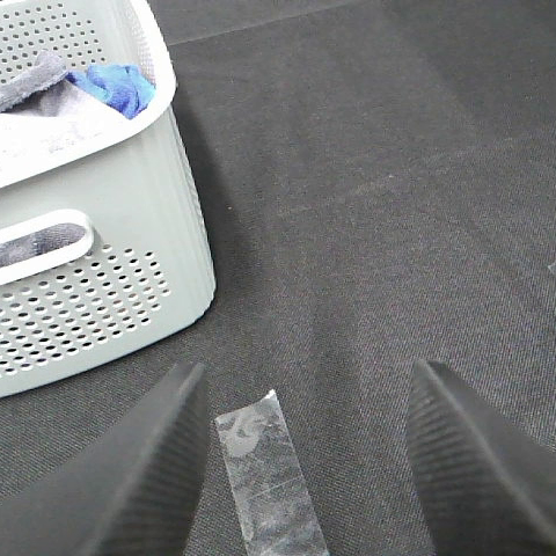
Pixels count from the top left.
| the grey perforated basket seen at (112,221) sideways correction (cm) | left by 11 |
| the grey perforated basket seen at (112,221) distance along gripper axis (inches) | 8 |
